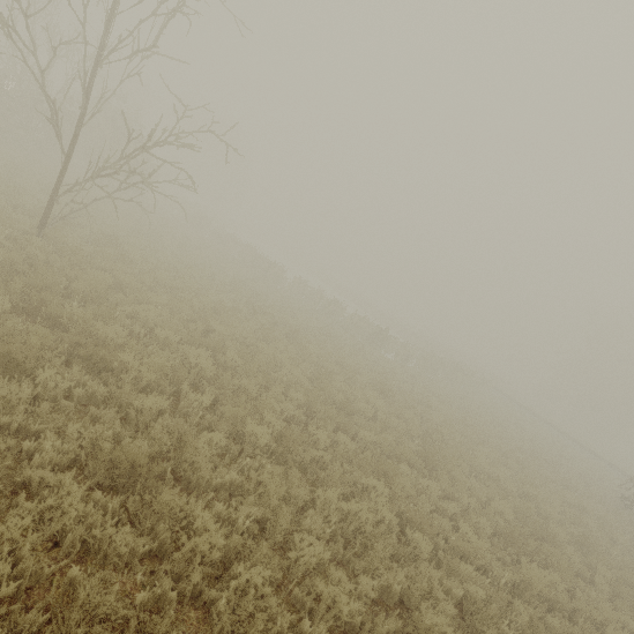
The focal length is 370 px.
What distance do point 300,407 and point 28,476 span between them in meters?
6.57

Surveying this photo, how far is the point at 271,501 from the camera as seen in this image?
561 centimetres

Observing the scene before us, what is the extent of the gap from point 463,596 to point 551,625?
2.13 m

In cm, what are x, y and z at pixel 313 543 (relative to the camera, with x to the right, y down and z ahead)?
(-5, 340, 555)

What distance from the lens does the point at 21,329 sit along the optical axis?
649 cm

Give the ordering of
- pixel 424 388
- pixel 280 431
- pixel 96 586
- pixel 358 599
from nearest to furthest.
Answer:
pixel 96 586 → pixel 358 599 → pixel 280 431 → pixel 424 388

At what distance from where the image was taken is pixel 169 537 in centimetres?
445

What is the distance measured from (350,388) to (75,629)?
422 inches

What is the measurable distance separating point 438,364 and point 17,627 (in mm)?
27714

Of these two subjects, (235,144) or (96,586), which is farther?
(235,144)

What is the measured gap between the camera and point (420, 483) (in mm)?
10098

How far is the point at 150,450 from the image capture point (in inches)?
218

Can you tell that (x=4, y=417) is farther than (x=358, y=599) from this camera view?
No

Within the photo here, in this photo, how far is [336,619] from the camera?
16.0 ft

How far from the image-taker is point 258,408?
8.24 meters

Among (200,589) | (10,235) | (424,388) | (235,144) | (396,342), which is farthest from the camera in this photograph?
(235,144)

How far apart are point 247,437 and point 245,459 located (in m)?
0.43

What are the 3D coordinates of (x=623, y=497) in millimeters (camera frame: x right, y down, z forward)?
(15964, 9401, 19014)

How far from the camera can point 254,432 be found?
7002 millimetres

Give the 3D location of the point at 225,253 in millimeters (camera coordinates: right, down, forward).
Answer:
(-6499, -4523, 26498)

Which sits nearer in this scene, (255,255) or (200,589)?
(200,589)
